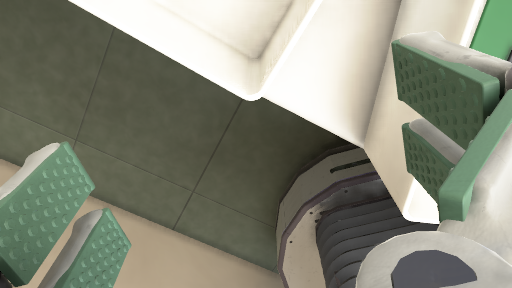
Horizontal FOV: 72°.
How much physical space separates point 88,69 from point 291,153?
680 millimetres

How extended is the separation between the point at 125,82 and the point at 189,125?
0.760 ft

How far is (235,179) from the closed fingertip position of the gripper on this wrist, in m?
1.099

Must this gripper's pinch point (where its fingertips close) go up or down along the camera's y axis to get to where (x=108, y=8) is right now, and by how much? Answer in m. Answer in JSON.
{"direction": "up", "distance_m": 0.082}

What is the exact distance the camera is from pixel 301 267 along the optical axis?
1.041 metres

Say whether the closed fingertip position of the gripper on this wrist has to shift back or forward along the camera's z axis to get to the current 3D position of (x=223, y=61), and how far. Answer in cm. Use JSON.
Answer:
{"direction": "forward", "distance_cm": 11.6}

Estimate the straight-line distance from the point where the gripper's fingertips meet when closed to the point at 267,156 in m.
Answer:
1.052

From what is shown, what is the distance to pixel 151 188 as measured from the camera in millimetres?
1241

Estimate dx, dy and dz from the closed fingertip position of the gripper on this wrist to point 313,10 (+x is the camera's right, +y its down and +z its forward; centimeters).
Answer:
(3.5, -7.6, 6.1)

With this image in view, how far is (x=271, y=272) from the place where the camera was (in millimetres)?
1385

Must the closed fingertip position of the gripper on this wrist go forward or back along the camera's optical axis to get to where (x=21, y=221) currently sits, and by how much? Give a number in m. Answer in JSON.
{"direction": "back", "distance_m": 0.034}

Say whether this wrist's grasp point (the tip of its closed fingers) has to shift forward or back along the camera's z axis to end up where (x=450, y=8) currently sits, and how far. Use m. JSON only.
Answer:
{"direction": "forward", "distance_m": 0.081}

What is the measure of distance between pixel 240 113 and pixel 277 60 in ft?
3.012

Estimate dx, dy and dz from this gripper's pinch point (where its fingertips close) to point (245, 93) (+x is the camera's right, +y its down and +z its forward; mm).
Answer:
(-2, -34, 82)

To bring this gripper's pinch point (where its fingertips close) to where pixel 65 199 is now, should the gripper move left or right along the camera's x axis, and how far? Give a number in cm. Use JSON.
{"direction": "left", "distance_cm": 5.7}

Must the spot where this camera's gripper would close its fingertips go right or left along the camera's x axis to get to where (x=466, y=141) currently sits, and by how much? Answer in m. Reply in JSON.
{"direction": "right", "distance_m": 0.054}

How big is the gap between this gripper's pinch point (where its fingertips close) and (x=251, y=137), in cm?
102.3

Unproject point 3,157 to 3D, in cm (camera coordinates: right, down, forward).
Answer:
(-85.4, 4.6, 120.0)

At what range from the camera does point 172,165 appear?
47.27 inches

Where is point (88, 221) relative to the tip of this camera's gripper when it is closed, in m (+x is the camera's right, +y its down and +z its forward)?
(-0.057, 0.024, 0.000)
